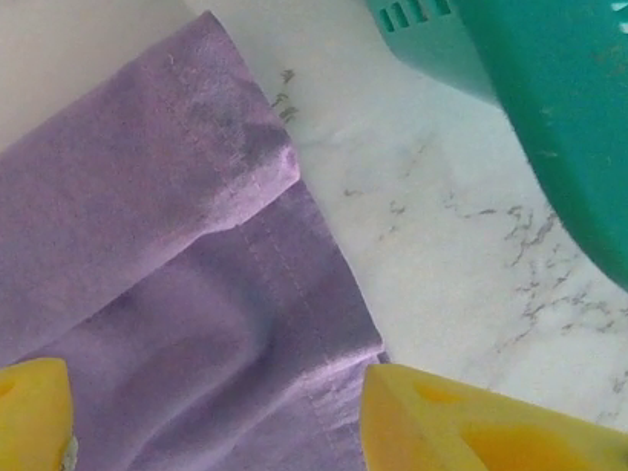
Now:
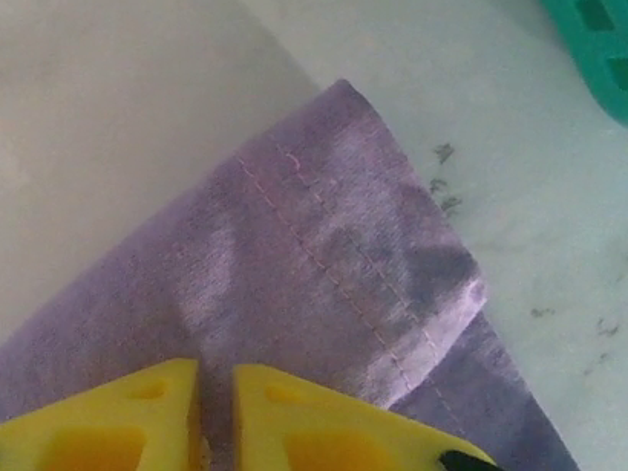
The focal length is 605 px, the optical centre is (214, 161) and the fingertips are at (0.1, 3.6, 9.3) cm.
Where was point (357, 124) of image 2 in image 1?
[211, 36]
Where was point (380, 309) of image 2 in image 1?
[223, 158]
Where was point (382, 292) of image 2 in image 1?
[224, 147]
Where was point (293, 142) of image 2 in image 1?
[171, 46]
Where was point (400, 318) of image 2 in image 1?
[236, 165]
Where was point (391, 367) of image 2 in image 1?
[229, 199]
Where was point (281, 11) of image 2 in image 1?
out of view
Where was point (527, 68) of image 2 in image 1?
[347, 21]
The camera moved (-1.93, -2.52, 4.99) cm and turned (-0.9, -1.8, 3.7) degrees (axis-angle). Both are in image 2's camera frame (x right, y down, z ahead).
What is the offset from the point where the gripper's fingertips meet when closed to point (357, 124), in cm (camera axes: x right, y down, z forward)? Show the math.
Match in image 1: (211, 36)
Lens distortion: small
Without the rotation = (211, 36) rotated by (0.9, 1.8, -3.7) degrees = (222, 26)
Shift in x = 222 - 357 = -135 px
Pixels from centre = 222 - 214 = 8 px
Depth = (focal length * move right - pixels from centre * move ahead) / shift = (605 * (-1.93) - 8 * 4.99) / (-135) = (-1167.65 - 39.92) / (-135) = -1207.57 / (-135) = 8.9 cm
Right of the camera = (x - centre x) * depth / focal length = (357 - 214) * 8.9 / 605 = 2.1 cm
Down from the camera = (y - centre y) * depth / focal length = (124 - 161) * 8.9 / 605 = -0.5 cm
Offset = (right, down, depth) - fingertips = (2.1, -0.5, 8.9) - (0.1, 3.6, 9.3) = (2.0, -4.1, -0.4) cm
Between the fingers? no
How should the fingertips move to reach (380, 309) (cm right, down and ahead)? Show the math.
Match in image 1: (223, 158)
Lens distortion: small
Without the rotation = (223, 158) rotated by (0.9, 1.8, -3.7) degrees = (241, 147)
Shift in y = 147 - 309 = -162 px
Pixels from centre = 147 - 161 = -14 px
Depth = (focal length * move down - pixels from centre * move ahead) / shift = (605 * (-2.52) - (-14) * 4.99) / (-162) = (-1524.6 - (-69.86)) / (-162) = -1454.74 / (-162) = 9.0 cm
Right of the camera = (x - centre x) * depth / focal length = (380 - 214) * 9.0 / 605 = 2.5 cm
Down from the camera = (y - centre y) * depth / focal length = (309 - 161) * 9.0 / 605 = 2.2 cm
Offset = (right, down, depth) - fingertips = (2.5, 2.2, 9.0) - (0.1, 3.6, 9.3) = (2.4, -1.4, -0.3) cm
Between the fingers? maybe
